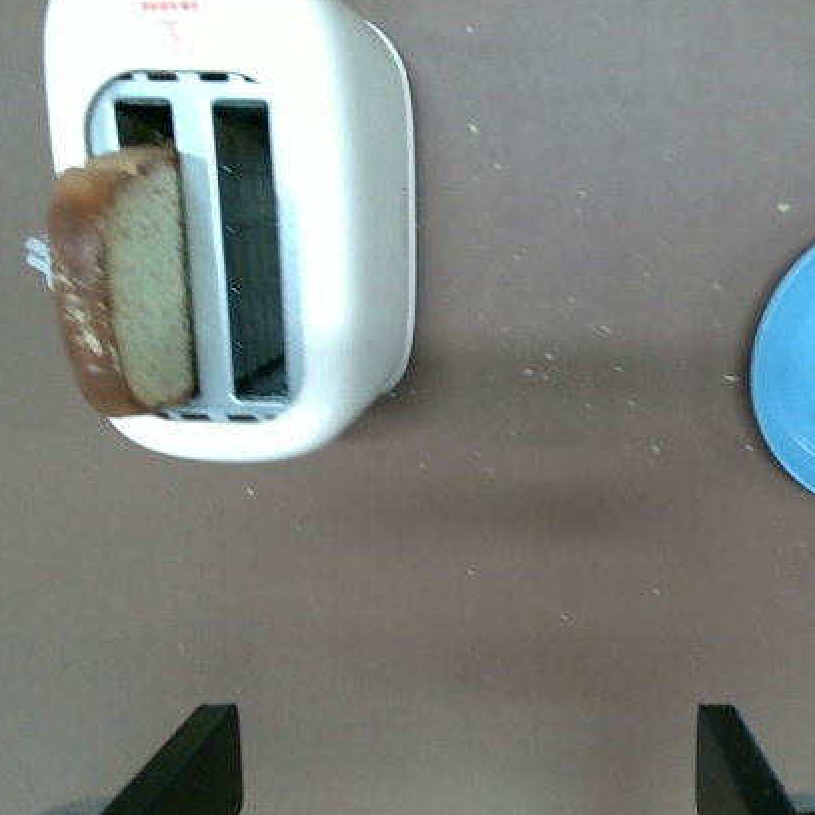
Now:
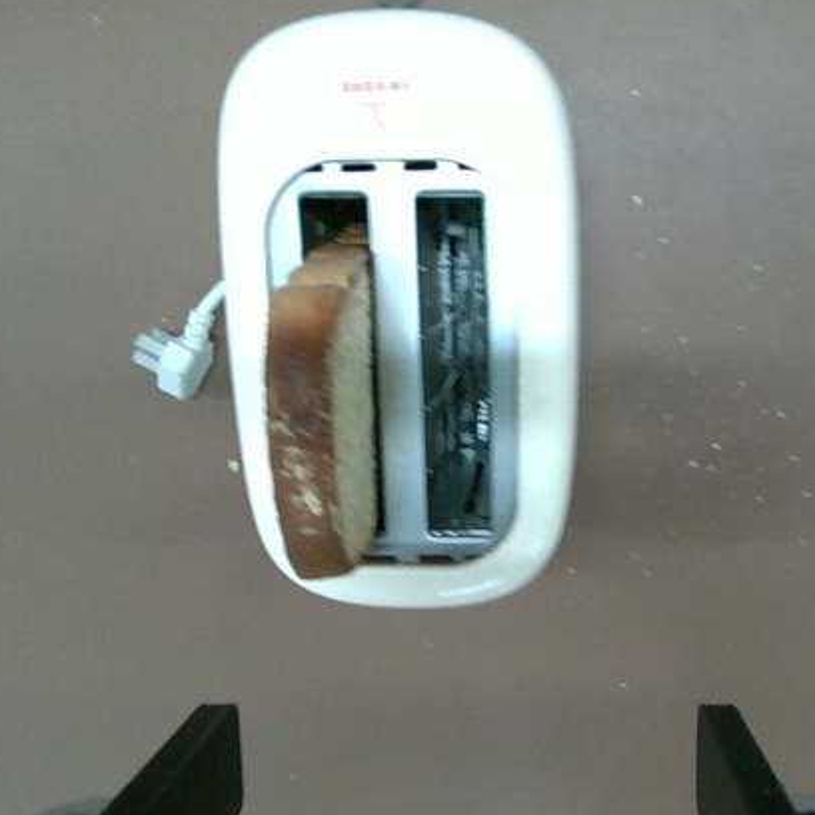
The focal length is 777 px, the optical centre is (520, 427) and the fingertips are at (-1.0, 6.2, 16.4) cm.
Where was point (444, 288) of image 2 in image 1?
[255, 188]
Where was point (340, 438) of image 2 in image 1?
[125, 295]
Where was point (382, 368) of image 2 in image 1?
[191, 253]
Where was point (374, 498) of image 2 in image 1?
[187, 364]
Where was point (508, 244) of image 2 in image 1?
[289, 147]
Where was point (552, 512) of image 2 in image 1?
[341, 383]
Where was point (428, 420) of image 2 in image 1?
[238, 301]
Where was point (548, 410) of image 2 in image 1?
[329, 291]
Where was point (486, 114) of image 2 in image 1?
[263, 33]
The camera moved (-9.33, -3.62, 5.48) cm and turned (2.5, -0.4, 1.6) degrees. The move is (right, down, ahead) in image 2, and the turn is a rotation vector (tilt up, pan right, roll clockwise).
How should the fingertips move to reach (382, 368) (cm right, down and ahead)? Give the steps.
Same point in image 1: (191, 253)
Lens distortion: small
With the camera's turn undone = (191, 253) rotated by (-2.5, 0.4, -1.6) degrees = (196, 298)
Shift in x = 196 − 382 = -186 px
Pixels from centre = 196 − 520 = -324 px
Depth = (focal length × move right − pixels from centre × move ahead) / shift = (777 × (-9.33) − (-324) × 5.48) / (-186) = (-7249.41 − (-1775.52)) / (-186) = -5473.89 / (-186) = 29.4 cm
Right of the camera = (x − centre x) × depth / focal length = (382 − 520) × 29.4 / 777 = -5.2 cm
Down from the camera = (y − centre y) × depth / focal length = (368 − 427) × 29.4 / 777 = -2.2 cm
From the fingertips = (right, down, depth) − fingertips = (-5.2, -2.2, 29.4) − (-1.0, 6.2, 16.4) = (-4.2, -8.4, 13.0) cm
Between the fingers? no
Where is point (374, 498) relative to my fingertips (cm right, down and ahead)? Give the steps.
Same point in image 1: (187, 364)
Lens distortion: small
With the camera's turn undone = (187, 364) rotated by (-2.5, 0.4, -1.6) degrees = (193, 407)
Shift in x = 193 − 374 = -181 px
Pixels from centre = 193 − 520 = -327 px
Depth = (focal length × move right − pixels from centre × move ahead) / shift = (777 × (-9.33) − (-327) × 5.48) / (-181) = (-7249.41 − (-1791.96)) / (-181) = -5457.45 / (-181) = 30.2 cm
Right of the camera = (x − centre x) × depth / focal length = (374 − 520) × 30.2 / 777 = -5.7 cm
Down from the camera = (y − centre y) × depth / focal length = (498 − 427) × 30.2 / 777 = 2.8 cm
From the fingertips = (right, down, depth) − fingertips = (-5.7, 2.8, 30.2) − (-1.0, 6.2, 16.4) = (-4.7, -3.4, 13.8) cm
Between the fingers? no
